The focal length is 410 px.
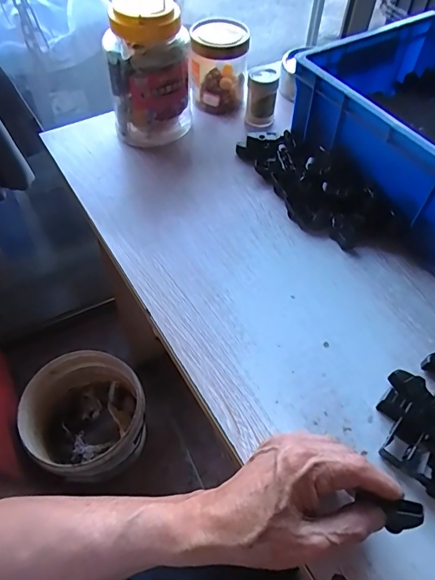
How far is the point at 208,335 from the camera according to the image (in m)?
0.43

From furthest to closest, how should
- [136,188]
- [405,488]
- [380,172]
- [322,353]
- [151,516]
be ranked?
1. [136,188]
2. [380,172]
3. [322,353]
4. [405,488]
5. [151,516]

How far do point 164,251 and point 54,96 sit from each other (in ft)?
2.59

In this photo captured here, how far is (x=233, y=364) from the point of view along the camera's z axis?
16.32 inches

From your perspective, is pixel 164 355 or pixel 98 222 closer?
pixel 98 222

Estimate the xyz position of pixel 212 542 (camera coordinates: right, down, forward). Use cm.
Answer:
(-0.3, 17.3, 28.4)

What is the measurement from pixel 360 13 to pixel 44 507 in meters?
1.07

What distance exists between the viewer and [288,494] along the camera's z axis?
27.9 cm

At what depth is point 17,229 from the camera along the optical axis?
1.32 m

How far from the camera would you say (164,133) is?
0.61 m

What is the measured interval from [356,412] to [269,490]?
0.14 metres

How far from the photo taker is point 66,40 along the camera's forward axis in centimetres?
93.6

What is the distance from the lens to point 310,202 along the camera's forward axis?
20.55 inches

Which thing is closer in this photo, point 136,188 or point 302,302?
point 302,302

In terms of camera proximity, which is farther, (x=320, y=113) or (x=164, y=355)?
(x=164, y=355)

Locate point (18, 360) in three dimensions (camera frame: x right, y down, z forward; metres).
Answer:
(-0.554, 0.196, 1.150)

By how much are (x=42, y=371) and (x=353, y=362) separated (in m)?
0.78

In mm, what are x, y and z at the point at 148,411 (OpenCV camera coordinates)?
(-185, 328, 1115)

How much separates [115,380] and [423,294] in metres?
0.82

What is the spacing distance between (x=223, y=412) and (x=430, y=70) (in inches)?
23.50

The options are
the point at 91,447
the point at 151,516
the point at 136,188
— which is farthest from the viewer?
the point at 91,447

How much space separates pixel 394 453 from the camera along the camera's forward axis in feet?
1.21

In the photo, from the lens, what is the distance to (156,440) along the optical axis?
3.567 ft
